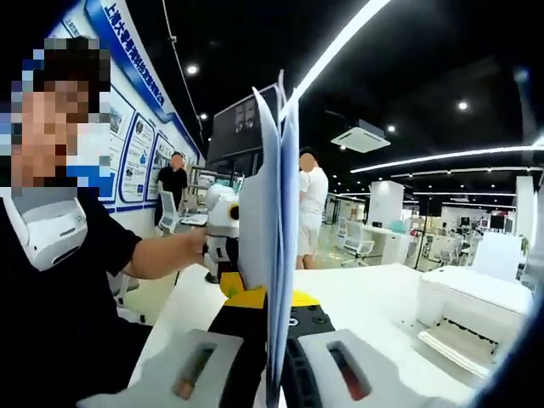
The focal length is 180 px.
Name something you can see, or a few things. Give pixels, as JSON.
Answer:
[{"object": "printer", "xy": [467, 319]}]

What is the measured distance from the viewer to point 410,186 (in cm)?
495.6

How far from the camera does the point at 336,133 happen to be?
3.35m

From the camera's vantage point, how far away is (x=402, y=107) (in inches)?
78.44

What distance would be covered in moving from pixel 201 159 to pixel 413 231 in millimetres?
5963

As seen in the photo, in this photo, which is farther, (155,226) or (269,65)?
(155,226)

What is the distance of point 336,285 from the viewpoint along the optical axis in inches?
23.66

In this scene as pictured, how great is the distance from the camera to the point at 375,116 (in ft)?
8.41

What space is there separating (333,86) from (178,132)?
10.039 ft

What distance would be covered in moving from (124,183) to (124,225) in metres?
0.52

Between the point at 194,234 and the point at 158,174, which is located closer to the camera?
the point at 194,234

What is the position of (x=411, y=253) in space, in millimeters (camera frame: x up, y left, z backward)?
(-1010, -3001, -2850)

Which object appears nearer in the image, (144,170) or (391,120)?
(144,170)

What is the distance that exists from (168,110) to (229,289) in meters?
3.27

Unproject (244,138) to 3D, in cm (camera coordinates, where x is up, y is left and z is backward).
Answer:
(36.1, 14.2, -88.9)

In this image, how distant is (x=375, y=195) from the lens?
4926 mm

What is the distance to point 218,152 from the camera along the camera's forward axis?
3.471 feet

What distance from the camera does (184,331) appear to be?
25.6 centimetres
